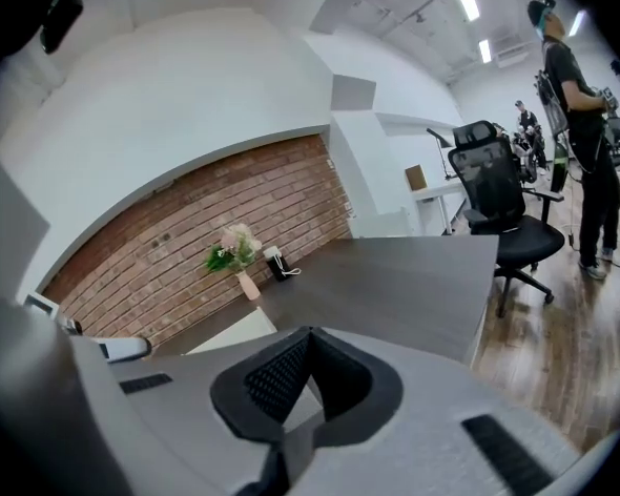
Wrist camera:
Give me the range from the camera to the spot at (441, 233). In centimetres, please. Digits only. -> 168
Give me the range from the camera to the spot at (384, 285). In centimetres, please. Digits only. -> 37
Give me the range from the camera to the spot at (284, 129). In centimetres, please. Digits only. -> 71
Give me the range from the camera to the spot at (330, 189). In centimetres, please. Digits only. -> 100
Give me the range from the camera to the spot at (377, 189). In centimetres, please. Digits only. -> 90
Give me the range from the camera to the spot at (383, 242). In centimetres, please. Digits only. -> 62
